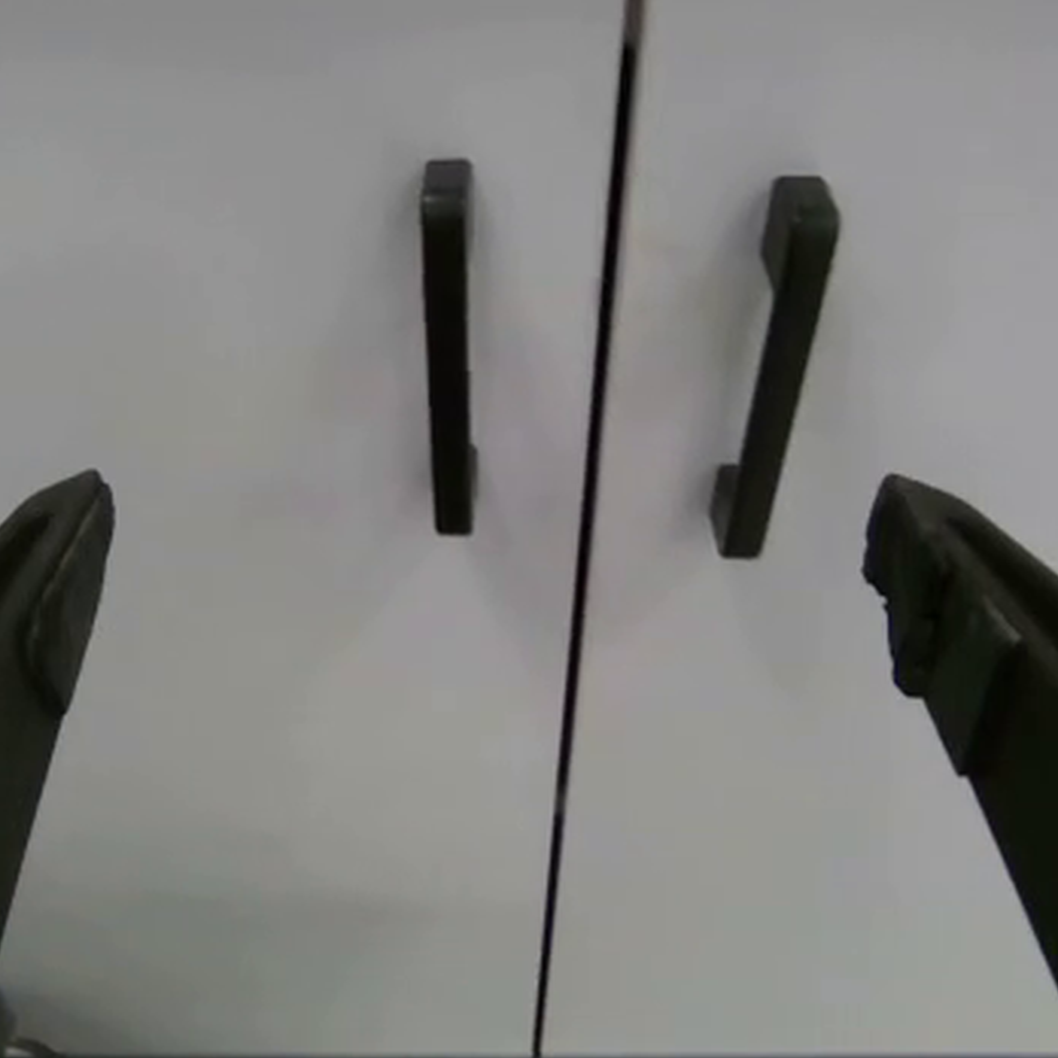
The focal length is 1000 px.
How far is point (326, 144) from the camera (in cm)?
23.7
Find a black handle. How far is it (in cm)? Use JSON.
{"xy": [801, 229], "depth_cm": 21.5}
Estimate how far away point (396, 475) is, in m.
0.297
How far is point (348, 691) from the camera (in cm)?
36.3
